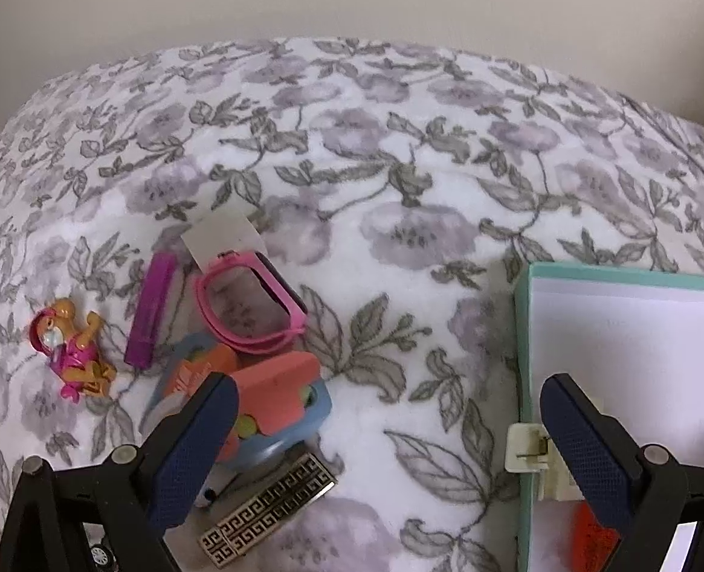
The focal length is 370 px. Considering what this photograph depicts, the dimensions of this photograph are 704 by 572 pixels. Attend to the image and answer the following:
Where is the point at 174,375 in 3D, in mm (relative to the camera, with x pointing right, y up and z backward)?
(-95, -48, -179)

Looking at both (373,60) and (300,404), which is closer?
(300,404)

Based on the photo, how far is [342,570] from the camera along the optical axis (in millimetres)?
144

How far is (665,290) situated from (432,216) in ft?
0.58

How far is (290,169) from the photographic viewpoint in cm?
26.9

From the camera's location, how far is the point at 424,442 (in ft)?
0.57

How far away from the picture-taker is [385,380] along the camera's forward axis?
19.2 cm

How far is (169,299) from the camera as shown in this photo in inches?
8.75

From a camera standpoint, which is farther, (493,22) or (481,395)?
(493,22)

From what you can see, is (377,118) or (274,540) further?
(377,118)

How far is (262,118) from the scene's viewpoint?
0.31m

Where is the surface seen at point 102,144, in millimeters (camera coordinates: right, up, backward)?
(-281, 151, -320)

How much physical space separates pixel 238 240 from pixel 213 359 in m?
0.07

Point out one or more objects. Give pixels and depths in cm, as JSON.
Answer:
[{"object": "purple stick", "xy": [150, 310], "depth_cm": 21.0}, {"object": "coral block", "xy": [280, 389], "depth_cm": 16.0}, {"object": "teal-rimmed box", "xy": [522, 339], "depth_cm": 18.0}, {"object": "cream plastic clip", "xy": [528, 448], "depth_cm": 13.7}, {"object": "flowered bed cover", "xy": [388, 194], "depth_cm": 25.2}, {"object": "patterned metal clip", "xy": [271, 509], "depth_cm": 14.9}]

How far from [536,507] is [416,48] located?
449 mm

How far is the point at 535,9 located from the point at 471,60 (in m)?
0.11

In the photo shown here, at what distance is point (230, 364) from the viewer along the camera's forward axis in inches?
7.21

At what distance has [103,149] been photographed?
12.41 inches
